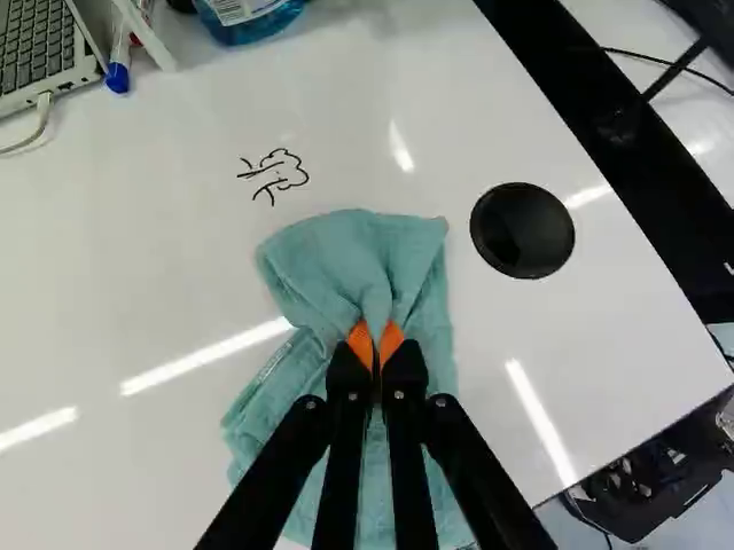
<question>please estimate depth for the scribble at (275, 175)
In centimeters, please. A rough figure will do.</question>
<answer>Approximately 25 centimeters.</answer>
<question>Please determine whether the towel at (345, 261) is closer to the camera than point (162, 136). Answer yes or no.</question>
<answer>Yes.</answer>
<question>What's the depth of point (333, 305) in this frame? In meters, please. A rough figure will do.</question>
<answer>Approximately 0.19 meters.</answer>
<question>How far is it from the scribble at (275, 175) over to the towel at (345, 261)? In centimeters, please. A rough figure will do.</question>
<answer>Approximately 12 centimeters.</answer>
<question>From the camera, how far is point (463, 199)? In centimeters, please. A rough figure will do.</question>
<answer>Approximately 25 centimeters.</answer>
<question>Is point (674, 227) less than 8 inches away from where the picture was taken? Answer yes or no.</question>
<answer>No.</answer>
